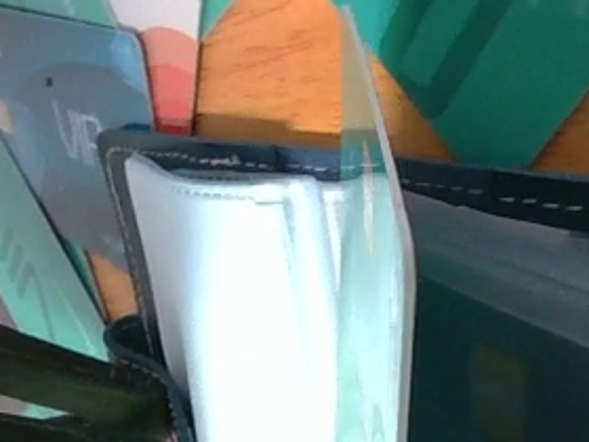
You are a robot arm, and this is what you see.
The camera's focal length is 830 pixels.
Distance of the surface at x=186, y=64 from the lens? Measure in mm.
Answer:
About 147 millimeters from the camera.
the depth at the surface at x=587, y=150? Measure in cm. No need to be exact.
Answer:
Approximately 9 centimeters.
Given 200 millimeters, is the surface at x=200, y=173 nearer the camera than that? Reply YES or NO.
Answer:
YES.
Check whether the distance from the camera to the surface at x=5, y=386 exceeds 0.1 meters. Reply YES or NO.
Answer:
YES.
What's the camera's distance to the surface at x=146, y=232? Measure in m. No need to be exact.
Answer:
Depth: 0.16 meters.
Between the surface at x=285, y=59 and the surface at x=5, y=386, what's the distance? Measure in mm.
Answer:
Roughly 89 millimeters.
